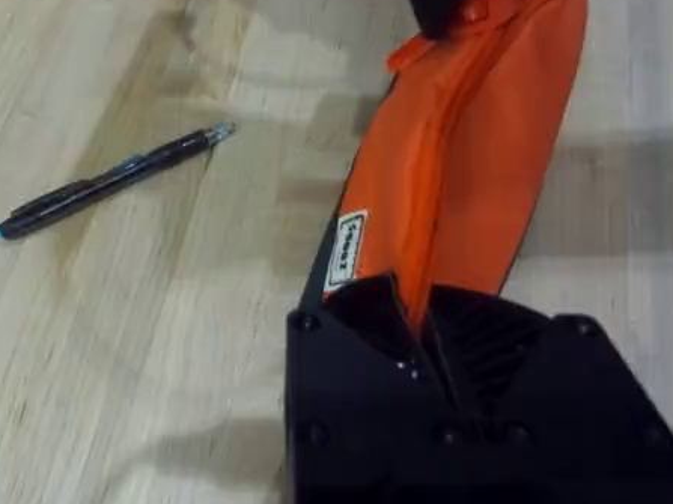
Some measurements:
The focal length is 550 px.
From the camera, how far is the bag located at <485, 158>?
22.3 cm
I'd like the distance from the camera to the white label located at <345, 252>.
22.4 cm
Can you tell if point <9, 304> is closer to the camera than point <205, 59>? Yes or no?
Yes
